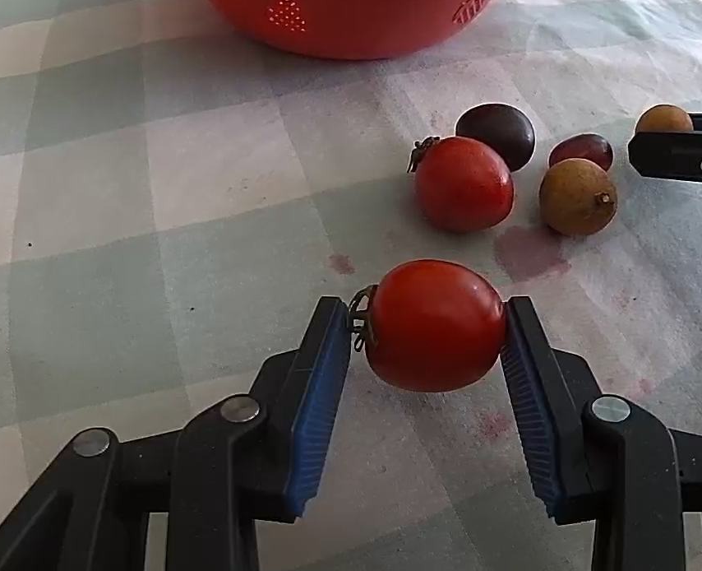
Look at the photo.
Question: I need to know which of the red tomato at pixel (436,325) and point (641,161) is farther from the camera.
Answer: point (641,161)

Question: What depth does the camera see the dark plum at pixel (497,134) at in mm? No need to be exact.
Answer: approximately 163 mm

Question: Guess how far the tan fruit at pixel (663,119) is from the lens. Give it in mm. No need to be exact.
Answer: approximately 169 mm

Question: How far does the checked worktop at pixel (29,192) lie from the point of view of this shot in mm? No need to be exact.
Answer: approximately 160 mm

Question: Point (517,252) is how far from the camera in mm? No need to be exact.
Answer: approximately 164 mm

